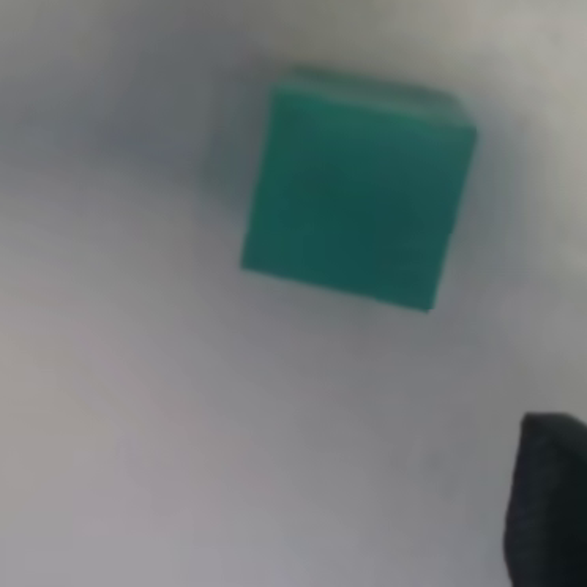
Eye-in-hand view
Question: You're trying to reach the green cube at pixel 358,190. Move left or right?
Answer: Right.

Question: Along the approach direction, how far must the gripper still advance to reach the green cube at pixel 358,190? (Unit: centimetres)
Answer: 7.5cm.

